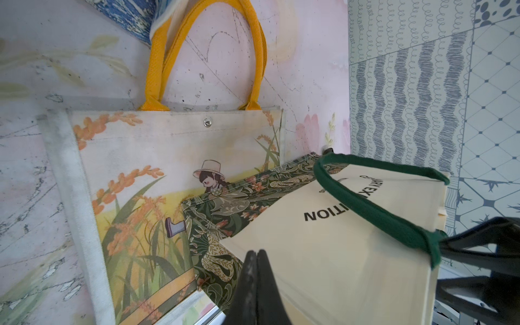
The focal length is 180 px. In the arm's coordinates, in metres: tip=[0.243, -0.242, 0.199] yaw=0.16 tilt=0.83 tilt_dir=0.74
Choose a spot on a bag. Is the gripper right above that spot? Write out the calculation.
Bag: pixel (149, 159)
Going straight down, the gripper lands at: (160, 196)
Error right in the picture: about -0.012 m
Error up in the picture: about 0.044 m
Picture right, in the arm's axes = (cos(yaw), sin(yaw)) = (cos(0.16), sin(0.16)) = (0.987, 0.159)
Picture up, in the arm's axes = (-sin(yaw), cos(yaw)) = (-0.159, 0.987)
Move = error right * picture right + error up * picture up = -0.012 * (0.987, 0.159) + 0.044 * (-0.159, 0.987) = (-0.019, 0.042) m
Goal = tip + move = (0.243, -0.242) + (-0.019, 0.042) = (0.224, -0.200) m
Length of the move = sqrt((-0.019)^2 + 0.042^2) = 0.046 m
Lined up (within 0.02 m)? 0.046 >= 0.02, so no
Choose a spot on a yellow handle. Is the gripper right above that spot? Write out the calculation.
Yellow handle: pixel (159, 71)
Going straight down, the gripper lands at: (160, 196)
Error right in the picture: about -0.003 m
Error up in the picture: about 0.135 m
Picture right, in the arm's axes = (cos(yaw), sin(yaw)) = (cos(0.16), sin(0.16)) = (0.987, 0.159)
Picture up, in the arm's axes = (-sin(yaw), cos(yaw)) = (-0.159, 0.987)
Move = error right * picture right + error up * picture up = -0.003 * (0.987, 0.159) + 0.135 * (-0.159, 0.987) = (-0.024, 0.133) m
Goal = tip + move = (0.243, -0.242) + (-0.024, 0.133) = (0.219, -0.109) m
Length of the move = sqrt((-0.024)^2 + 0.133^2) = 0.135 m
Lined up (within 0.02 m)? 0.135 >= 0.02, so no
